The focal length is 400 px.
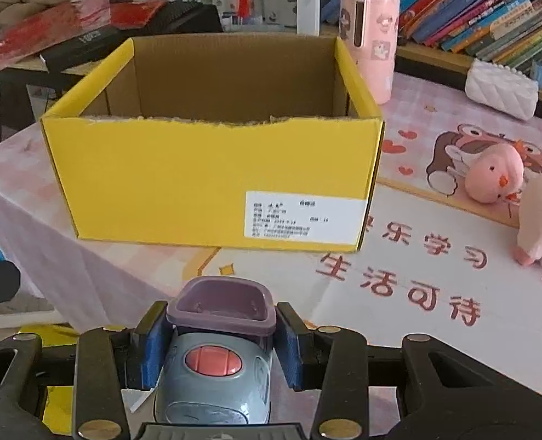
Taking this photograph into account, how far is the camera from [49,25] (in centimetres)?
79.3

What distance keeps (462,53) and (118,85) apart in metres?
0.631

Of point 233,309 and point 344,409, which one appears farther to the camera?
point 233,309

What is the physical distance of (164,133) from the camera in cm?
25.4

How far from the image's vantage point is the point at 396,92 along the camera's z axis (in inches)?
23.16

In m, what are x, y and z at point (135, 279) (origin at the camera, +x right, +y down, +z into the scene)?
(-0.102, 0.045, 0.296)

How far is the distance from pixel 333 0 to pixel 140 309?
0.692m

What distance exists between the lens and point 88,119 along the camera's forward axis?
0.815 ft

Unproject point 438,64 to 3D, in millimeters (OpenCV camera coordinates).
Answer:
(304, -271, 647)

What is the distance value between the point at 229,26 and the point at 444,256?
73.5cm

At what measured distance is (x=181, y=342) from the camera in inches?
4.36

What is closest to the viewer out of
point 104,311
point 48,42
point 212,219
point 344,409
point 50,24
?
point 344,409

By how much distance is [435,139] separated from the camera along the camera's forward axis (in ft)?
1.579

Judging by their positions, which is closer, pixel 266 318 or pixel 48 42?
pixel 266 318

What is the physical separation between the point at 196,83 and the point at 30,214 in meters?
0.231

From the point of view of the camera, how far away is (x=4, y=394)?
56 mm

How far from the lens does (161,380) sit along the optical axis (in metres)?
0.104

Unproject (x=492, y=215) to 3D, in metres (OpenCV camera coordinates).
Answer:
(0.221, -0.003, 0.365)

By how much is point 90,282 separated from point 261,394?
28.4 centimetres

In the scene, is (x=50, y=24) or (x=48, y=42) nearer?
(x=48, y=42)

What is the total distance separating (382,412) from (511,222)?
9.83 inches

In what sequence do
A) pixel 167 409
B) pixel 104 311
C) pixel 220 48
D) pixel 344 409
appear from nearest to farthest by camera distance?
pixel 344 409, pixel 167 409, pixel 104 311, pixel 220 48

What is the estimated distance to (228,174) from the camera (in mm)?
275
